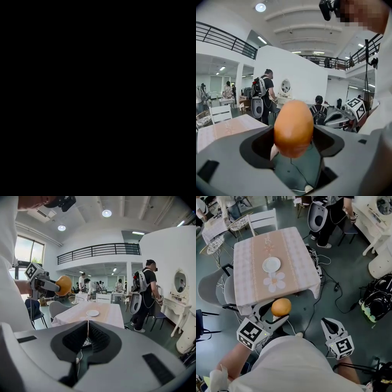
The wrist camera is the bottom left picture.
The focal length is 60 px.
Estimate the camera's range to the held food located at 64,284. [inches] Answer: 7.5 inches
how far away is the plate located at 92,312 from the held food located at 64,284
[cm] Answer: 55.8 centimeters
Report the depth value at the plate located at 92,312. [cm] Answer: 68.0 centimeters
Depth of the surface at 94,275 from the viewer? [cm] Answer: 618.5 centimeters
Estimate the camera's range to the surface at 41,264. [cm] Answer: 278.7 centimeters
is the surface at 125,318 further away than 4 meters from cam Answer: no
